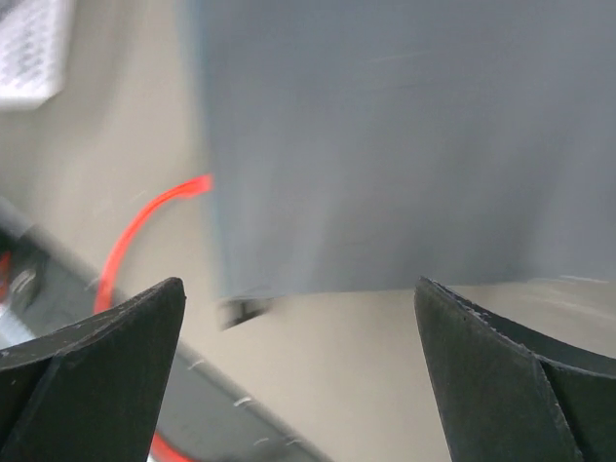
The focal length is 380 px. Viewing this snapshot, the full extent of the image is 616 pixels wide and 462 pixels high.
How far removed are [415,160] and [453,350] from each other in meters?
0.120

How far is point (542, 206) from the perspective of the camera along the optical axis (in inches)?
8.29

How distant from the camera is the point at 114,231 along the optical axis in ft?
1.222

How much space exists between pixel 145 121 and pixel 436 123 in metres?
0.265

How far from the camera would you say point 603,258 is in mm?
200

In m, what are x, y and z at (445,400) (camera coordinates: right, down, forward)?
(0.042, 0.052, 0.116)

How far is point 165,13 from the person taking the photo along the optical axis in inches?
13.13

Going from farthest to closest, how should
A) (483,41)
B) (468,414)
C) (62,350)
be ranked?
(483,41), (468,414), (62,350)

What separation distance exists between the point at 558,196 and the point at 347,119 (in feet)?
0.407

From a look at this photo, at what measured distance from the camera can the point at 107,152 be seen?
374 millimetres

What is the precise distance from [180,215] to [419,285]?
24.4 centimetres

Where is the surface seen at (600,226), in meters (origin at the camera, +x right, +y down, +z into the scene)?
(0.156, -0.002, 0.200)

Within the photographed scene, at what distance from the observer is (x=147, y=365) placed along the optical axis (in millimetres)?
112

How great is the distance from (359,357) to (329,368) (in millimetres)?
25

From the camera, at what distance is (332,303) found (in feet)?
0.888

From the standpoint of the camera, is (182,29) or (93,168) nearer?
(182,29)

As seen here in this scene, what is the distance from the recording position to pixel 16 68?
0.355 m

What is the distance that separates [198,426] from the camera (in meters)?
0.329

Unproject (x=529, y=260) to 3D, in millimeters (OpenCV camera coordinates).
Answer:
(126, 17, 215)

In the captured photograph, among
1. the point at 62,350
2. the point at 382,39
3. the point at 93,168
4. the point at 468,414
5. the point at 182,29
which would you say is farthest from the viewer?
the point at 93,168

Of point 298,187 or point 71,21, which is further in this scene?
point 71,21

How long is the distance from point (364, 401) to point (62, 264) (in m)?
0.348
